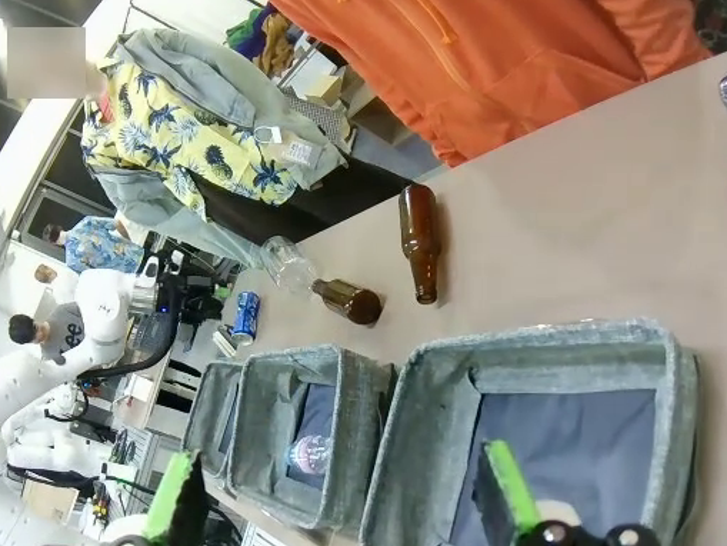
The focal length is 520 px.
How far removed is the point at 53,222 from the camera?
5.036 m

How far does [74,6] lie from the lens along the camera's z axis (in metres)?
3.407

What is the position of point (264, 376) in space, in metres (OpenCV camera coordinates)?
(-0.161, 0.169, 0.822)

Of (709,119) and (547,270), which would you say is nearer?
(709,119)

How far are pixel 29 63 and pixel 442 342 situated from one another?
1.196 meters

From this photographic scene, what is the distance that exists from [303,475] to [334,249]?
43.4 centimetres

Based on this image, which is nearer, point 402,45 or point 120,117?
point 402,45

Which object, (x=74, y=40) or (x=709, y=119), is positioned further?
(x=74, y=40)

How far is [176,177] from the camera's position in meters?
1.247

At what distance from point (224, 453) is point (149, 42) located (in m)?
0.995

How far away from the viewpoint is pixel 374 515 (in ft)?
1.514

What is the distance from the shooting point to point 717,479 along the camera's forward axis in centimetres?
28.8

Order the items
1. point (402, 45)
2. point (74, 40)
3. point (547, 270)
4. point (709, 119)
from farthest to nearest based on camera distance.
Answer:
point (74, 40) > point (402, 45) > point (547, 270) > point (709, 119)

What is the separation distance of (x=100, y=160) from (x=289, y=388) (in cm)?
87.0

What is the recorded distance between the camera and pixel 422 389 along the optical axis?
0.522 m

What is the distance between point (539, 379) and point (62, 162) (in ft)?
20.076

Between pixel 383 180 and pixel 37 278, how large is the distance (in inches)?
186.10

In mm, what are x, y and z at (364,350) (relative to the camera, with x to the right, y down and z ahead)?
(3, 114, 750)

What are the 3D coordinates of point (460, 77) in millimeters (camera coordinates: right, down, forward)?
(126, -250, 622)

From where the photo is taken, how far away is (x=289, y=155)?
1172mm

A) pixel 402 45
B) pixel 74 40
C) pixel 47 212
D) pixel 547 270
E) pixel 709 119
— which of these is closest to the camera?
pixel 709 119

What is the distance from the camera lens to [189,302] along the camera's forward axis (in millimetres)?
1088

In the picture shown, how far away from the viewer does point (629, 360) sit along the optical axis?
0.377 meters
